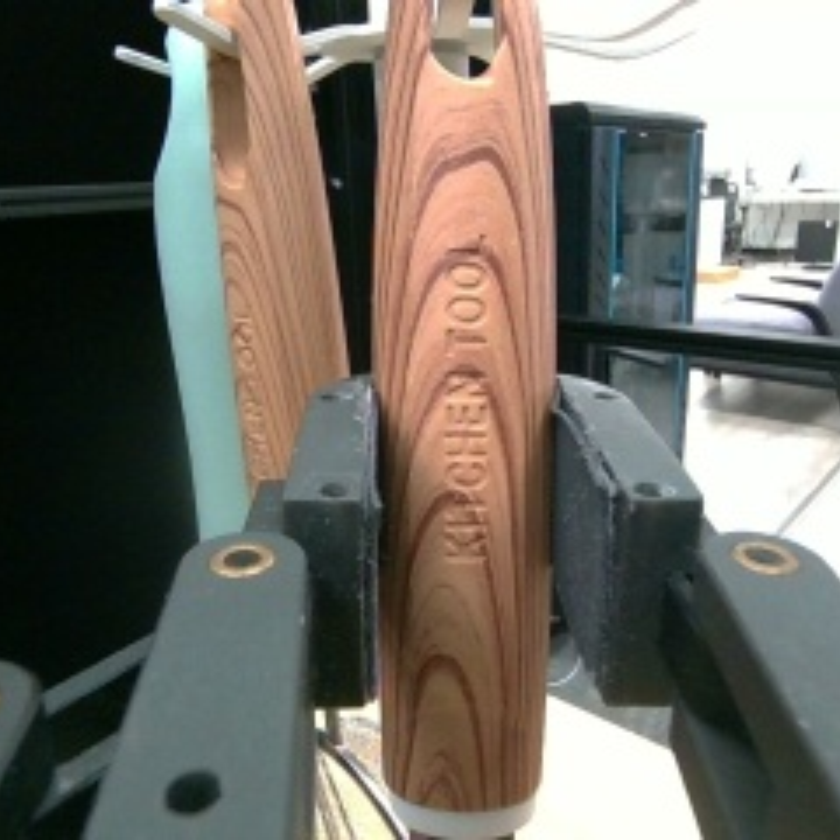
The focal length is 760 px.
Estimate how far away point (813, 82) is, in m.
4.098
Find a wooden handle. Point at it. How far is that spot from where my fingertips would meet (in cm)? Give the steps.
Where the fingertips would meet: at (478, 464), depth ≈ 11.2 cm
Wooden handle: at (463, 246), depth ≈ 9.5 cm
Forward = object depth − fingertip depth = 9.5 − 11.2 = -1.7 cm
Right of the fingertips ≈ -0.3 cm
Down from the fingertips ≈ -2.8 cm
Total distance = √(forward² + right² + down²) = √((-1.7)² + (-0.3)² + (-2.8)²) = 3.3 cm
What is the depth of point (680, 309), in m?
1.935
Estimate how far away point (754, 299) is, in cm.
322.2
